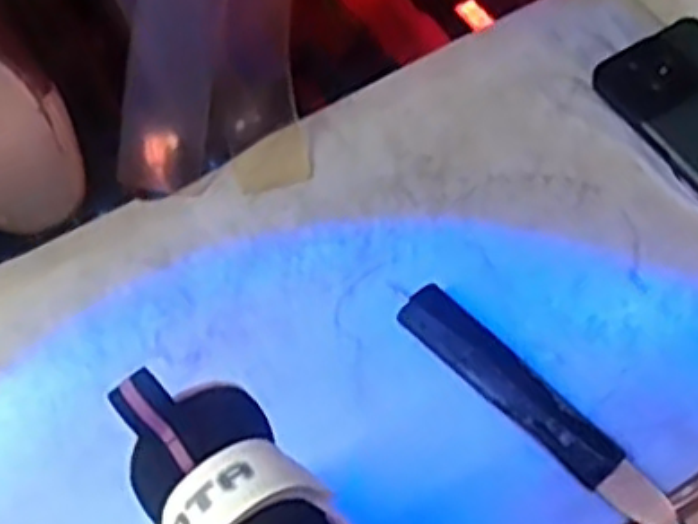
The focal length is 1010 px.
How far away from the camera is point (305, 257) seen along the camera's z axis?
0.562m

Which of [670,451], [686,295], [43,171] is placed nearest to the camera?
[670,451]

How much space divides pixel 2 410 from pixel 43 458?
3.9 centimetres

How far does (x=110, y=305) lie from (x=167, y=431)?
231 millimetres

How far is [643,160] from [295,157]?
0.200m

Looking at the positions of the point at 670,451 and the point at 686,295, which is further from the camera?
the point at 686,295

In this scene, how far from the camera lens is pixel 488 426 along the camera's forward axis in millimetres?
497

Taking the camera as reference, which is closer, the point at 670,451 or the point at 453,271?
the point at 670,451

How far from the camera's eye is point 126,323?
1.766ft

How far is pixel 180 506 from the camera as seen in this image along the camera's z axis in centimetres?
32.6

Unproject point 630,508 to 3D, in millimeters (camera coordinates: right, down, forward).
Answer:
(129, 113, 462)

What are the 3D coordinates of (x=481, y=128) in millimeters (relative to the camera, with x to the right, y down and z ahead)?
(79, -79, 603)

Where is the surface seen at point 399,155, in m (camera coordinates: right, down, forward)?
(0.030, -0.063, 0.595)

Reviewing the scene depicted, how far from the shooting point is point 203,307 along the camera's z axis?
544 millimetres

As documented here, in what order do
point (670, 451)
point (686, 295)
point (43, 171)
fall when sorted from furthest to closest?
1. point (43, 171)
2. point (686, 295)
3. point (670, 451)

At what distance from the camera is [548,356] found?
0.518 metres

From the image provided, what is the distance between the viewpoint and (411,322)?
0.529m

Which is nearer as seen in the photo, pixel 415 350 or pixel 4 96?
pixel 415 350

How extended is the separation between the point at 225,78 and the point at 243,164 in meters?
0.051

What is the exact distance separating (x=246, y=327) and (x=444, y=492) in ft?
0.449

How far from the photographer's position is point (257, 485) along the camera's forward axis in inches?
12.81

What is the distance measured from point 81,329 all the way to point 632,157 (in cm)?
32.3

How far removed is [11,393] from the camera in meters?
0.521
